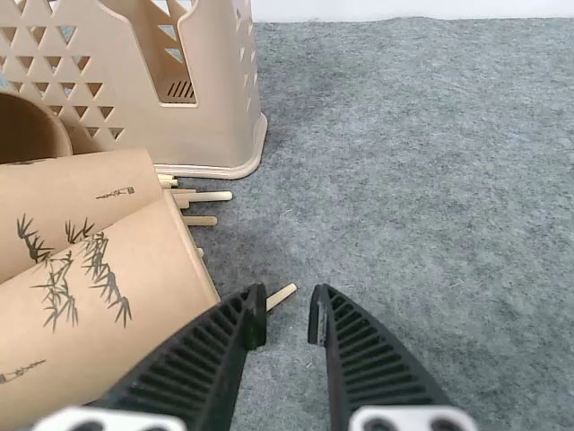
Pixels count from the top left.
- Distance of the spot at (454, 180) from the lens?
- 0.26 metres
- Camera-to-spot at (80, 252) range?
- 0.15 metres
- From the camera's point of view, is the spot at (134, 212) or the spot at (289, 294) farther away?
- the spot at (289, 294)
- From where the camera is, is the spot at (300, 338) the more distant one compared to the spot at (232, 312)?
- yes
- How far back from the lens is the spot at (308, 393)?
- 0.18 metres
- Please give distance of the spot at (300, 338) from the spot at (454, 180).
- 0.14 metres
- I'm wondering how far the spot at (80, 252) is from the spot at (134, 212).
- 0.03 metres
